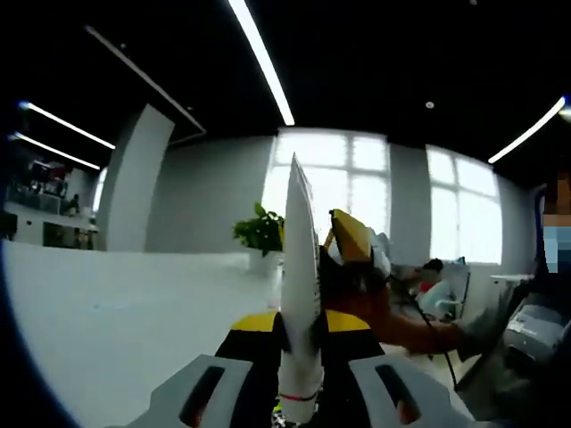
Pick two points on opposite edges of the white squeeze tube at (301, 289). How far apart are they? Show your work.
True size ≈ 2.0 cm
Edge pixels: (282, 289), (318, 289)
Size in the image = 318 - 282 = 36 px
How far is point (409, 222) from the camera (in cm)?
218.7
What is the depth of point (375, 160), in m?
2.441
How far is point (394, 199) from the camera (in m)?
2.273
